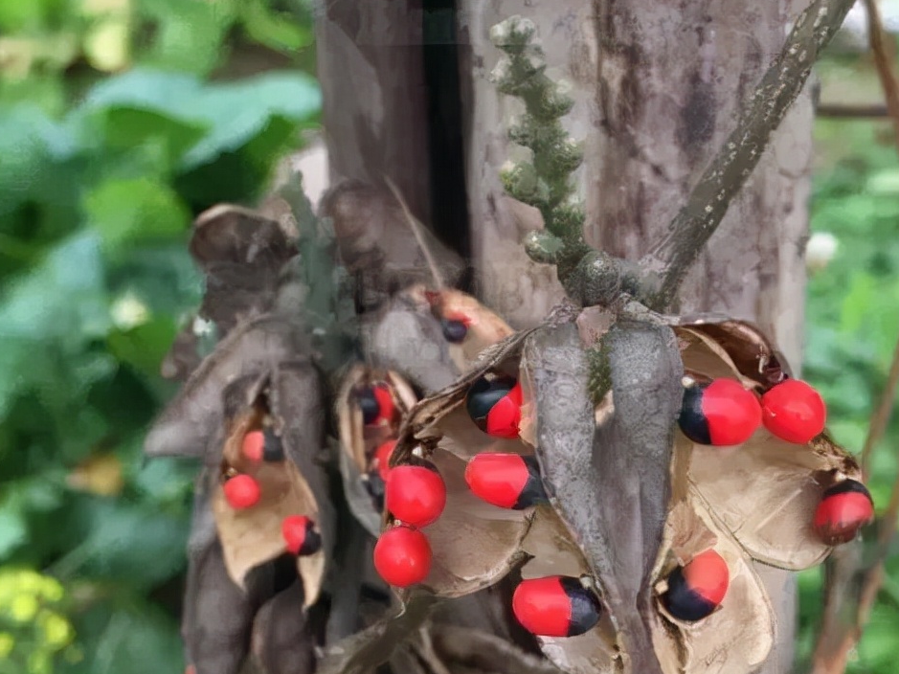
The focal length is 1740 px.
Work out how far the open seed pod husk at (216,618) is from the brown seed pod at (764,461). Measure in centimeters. Estimated: 6.3 cm.
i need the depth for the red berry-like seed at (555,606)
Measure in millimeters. Roughly 118 mm.
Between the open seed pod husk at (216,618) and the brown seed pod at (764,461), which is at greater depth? I'd go with the open seed pod husk.
